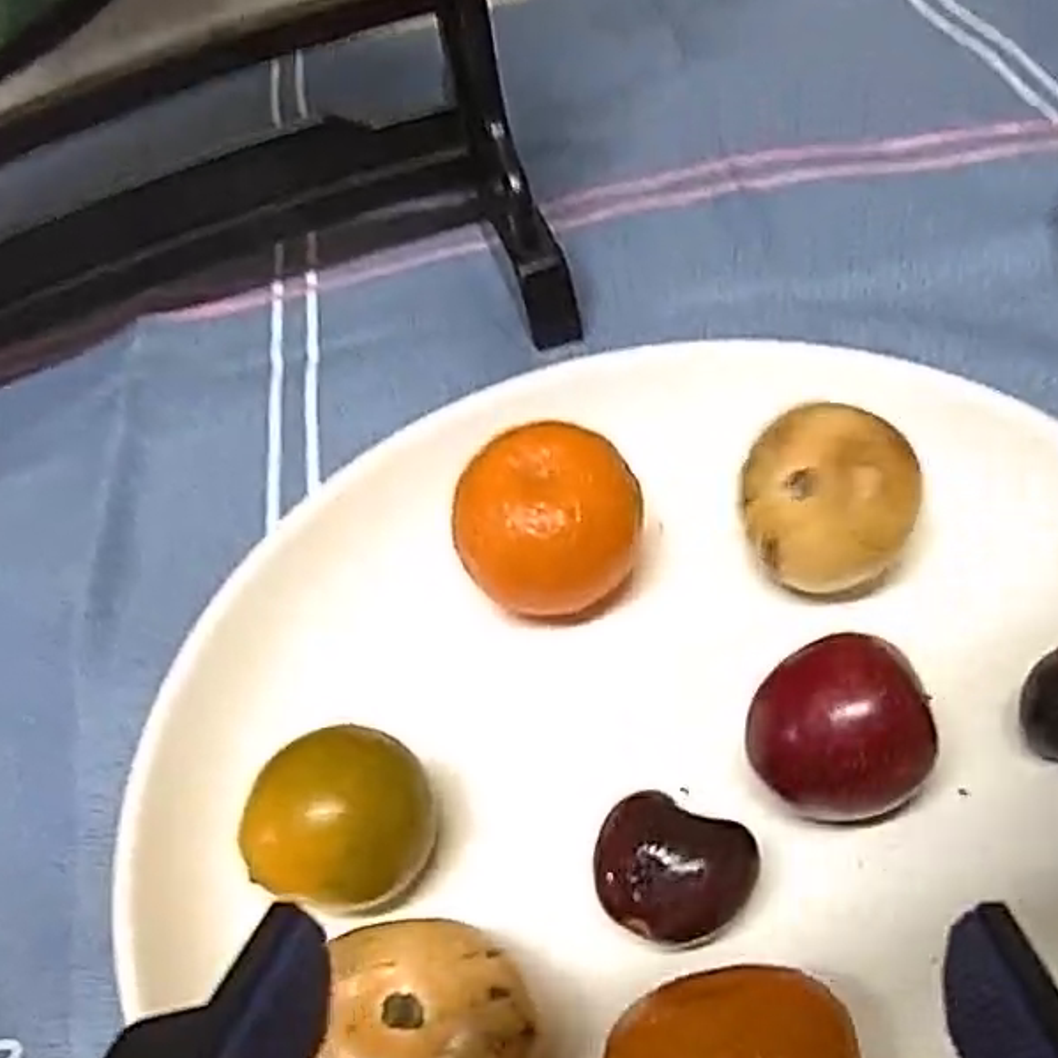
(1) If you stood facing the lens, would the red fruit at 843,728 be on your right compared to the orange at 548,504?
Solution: no
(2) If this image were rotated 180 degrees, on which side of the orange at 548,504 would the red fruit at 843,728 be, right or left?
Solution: left
